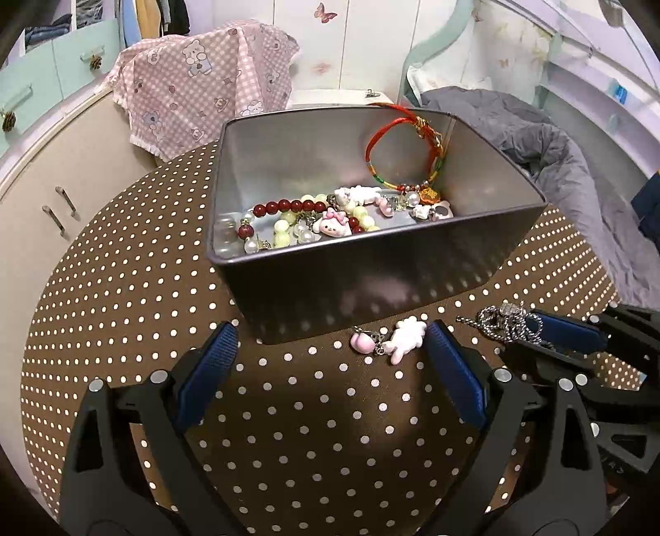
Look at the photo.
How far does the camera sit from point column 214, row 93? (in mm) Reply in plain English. Measured from the camera, point column 214, row 93 is 621 millimetres away.
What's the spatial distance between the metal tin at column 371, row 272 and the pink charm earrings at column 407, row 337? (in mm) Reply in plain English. distance from the metal tin at column 371, row 272 to the pink charm earrings at column 407, row 337 is roughly 48 millimetres
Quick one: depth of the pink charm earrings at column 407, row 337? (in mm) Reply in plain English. The depth of the pink charm earrings at column 407, row 337 is 109 millimetres.
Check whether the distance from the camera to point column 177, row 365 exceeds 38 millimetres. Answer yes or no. Yes.
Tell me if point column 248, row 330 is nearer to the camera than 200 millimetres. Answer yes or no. Yes.
